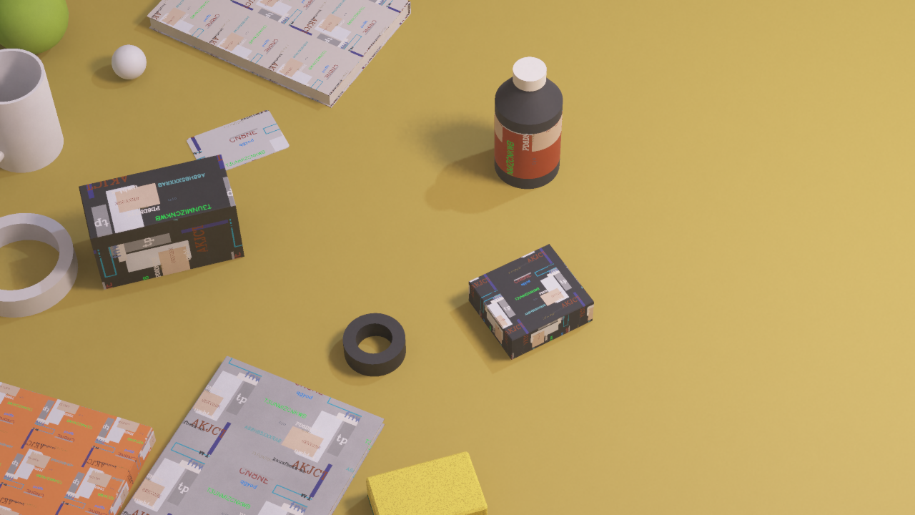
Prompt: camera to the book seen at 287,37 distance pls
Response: I'd say 1.80 m.

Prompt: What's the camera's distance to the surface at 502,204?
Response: Looks like 1.69 m.

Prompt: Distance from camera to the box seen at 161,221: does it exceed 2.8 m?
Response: nope

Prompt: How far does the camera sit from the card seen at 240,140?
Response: It's 1.74 m away.

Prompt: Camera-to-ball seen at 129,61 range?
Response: Depth: 1.77 m.

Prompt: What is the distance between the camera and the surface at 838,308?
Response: Estimated at 1.61 m.

